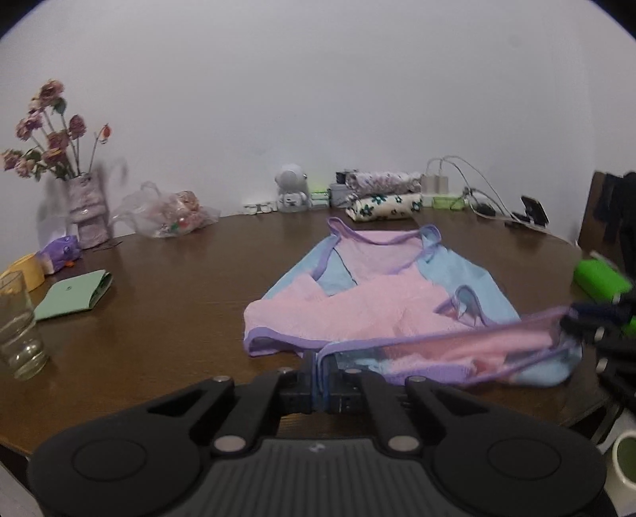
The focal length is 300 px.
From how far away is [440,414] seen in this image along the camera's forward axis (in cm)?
7.0

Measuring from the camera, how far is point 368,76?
0.684 m

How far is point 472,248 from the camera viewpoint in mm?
439

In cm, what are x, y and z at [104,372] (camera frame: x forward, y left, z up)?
(22.1, 20.5, -8.2)

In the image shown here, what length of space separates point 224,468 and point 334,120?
0.866 m

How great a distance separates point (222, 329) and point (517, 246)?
1.603 feet

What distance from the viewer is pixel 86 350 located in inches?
9.93

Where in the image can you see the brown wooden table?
(159, 310)

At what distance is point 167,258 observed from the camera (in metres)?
0.517

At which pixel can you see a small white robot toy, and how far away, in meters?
(292, 191), 0.782 meters

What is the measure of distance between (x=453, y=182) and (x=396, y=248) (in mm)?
564

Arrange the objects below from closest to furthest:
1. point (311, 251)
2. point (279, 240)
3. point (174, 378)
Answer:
1. point (174, 378)
2. point (311, 251)
3. point (279, 240)

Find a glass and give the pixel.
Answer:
(20, 330)

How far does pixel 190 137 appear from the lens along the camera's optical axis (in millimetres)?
735

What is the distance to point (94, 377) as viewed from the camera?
0.700 feet

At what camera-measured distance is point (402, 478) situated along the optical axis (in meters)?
0.048

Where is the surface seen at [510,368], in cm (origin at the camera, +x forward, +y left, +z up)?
(16.9, -13.5, -5.7)

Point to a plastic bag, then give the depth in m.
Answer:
[171,215], 0.664 m

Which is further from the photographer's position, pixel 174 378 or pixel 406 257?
pixel 406 257

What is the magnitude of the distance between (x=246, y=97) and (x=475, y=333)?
83.4 centimetres
